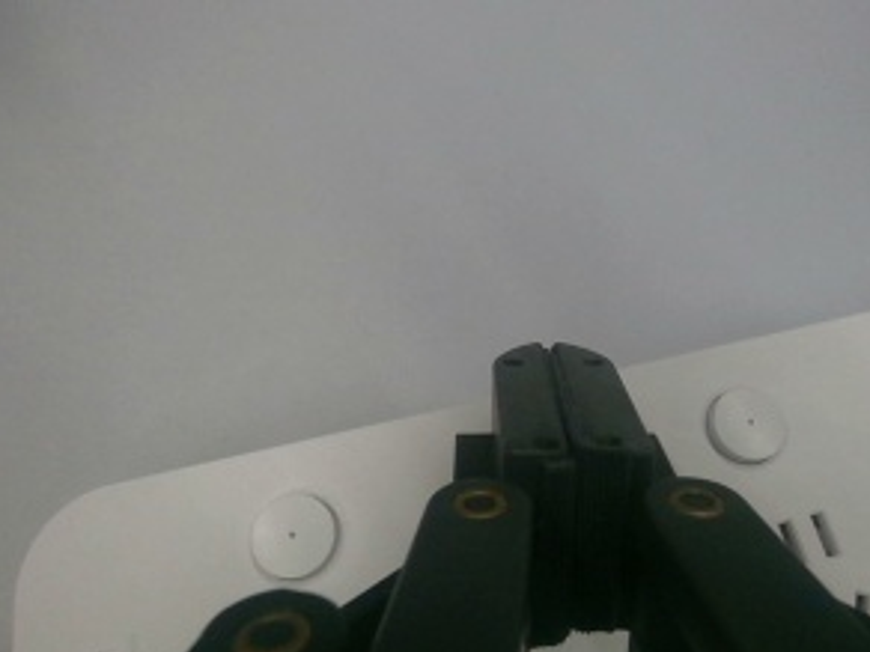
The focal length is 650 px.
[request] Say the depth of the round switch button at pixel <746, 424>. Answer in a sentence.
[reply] The z-distance from the camera to the round switch button at pixel <746, 424> is 12.0 cm.
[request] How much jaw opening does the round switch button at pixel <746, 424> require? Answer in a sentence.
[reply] A gripper closing on the round switch button at pixel <746, 424> needs an opening of about 1.4 cm.
